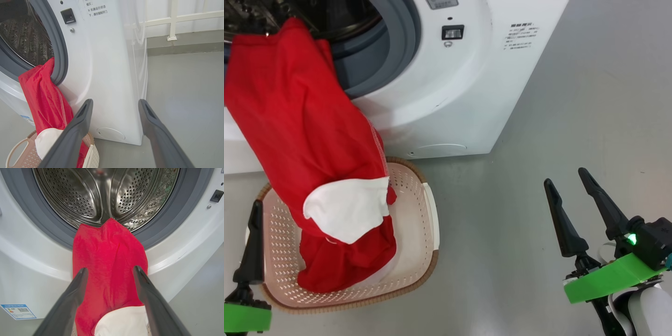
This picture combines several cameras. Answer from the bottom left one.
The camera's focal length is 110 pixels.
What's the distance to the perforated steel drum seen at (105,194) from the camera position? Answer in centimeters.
Looks like 48.1 centimeters.
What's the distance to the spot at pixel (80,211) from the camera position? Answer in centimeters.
Looks like 50.4 centimeters.
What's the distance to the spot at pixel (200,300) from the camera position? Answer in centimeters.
Looks like 56.1 centimeters.
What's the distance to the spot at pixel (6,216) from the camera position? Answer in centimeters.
Looks like 16.9 centimeters.
